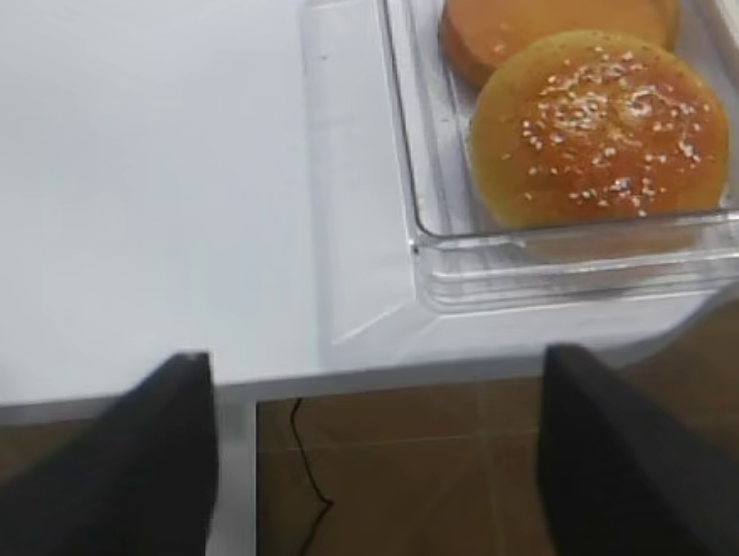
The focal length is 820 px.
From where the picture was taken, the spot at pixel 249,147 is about 33.2 centimetres away.
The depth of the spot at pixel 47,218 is 31.9 centimetres.
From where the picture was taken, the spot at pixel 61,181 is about 32.8 centimetres away.
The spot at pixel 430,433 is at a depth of 110.4 centimetres.
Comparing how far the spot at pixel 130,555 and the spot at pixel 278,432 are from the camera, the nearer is the spot at pixel 130,555.
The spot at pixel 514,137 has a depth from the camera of 28.0 centimetres.
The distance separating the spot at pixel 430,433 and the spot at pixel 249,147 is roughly 82.4 centimetres.
